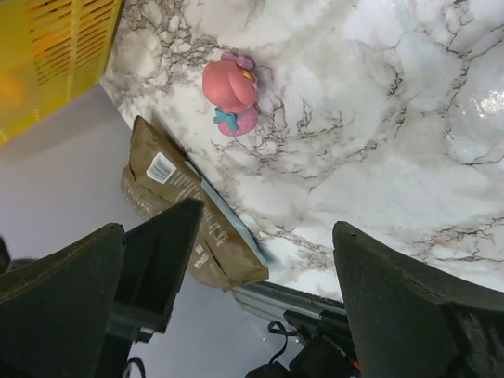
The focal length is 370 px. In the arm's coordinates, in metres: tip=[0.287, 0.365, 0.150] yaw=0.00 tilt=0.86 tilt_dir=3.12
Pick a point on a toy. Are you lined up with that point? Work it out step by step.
Toy: at (230, 87)
Going straight down, the gripper lands at: (407, 100)
Error right in the picture ≈ -0.114 m
Error up in the picture ≈ -0.035 m (as if seen from straight overhead; perspective puts the point's pixel above the landing spot)
Picture right, in the arm's axes = (cos(yaw), sin(yaw)) = (cos(0.00), sin(0.00)) = (1.000, 0.000)
Picture up, in the arm's axes = (-sin(yaw), cos(yaw)) = (0.000, 1.000)
Move = error right × picture right + error up × picture up = -0.114 × (1.000, 0.000) + (-0.035) × (0.000, 1.000) = (-0.114, -0.035) m
New position = tip + move = (0.287, 0.365) + (-0.114, -0.035) = (0.173, 0.330) m
Length of the move = √((-0.114)² + (-0.035)²) = 0.119 m
Lined up (within 0.02 m)? 0.119 ≥ 0.02, so no
